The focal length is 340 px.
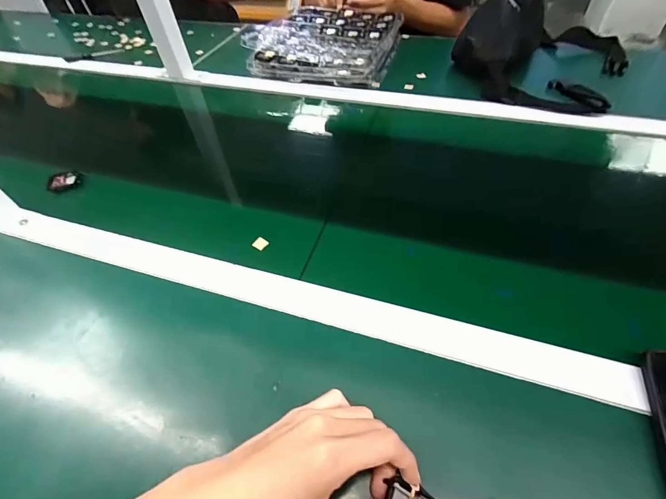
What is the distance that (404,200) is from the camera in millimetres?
621

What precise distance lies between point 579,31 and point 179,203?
913 millimetres

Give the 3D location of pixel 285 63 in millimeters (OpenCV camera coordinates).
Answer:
(-93, -368, 675)

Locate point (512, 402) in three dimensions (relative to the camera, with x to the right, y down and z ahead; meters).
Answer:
(0.226, 0.194, 0.433)

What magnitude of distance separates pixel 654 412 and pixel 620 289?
121mm

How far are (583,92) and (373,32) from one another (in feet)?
1.36

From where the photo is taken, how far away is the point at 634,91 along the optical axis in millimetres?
892

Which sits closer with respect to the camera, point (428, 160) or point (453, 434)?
point (453, 434)

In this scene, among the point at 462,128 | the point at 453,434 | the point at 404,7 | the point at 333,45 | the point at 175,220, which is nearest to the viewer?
the point at 453,434

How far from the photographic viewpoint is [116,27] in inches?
38.49

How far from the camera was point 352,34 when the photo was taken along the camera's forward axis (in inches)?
28.34

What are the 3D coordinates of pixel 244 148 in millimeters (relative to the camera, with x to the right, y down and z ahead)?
(-236, -272, 916)

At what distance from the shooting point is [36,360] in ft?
2.04

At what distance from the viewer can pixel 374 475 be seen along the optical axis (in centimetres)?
26.4

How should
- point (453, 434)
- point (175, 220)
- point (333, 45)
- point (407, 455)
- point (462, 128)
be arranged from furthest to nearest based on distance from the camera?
point (462, 128), point (333, 45), point (175, 220), point (453, 434), point (407, 455)

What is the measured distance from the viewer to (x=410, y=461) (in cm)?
24.7

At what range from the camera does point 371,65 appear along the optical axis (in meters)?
0.64

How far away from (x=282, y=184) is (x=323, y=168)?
0.402 ft

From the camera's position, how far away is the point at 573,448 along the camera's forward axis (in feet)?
1.13

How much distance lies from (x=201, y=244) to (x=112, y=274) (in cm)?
25.7

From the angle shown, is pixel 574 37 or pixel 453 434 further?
pixel 574 37

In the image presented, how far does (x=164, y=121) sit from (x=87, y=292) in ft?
2.89

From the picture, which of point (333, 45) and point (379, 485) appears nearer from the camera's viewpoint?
point (379, 485)
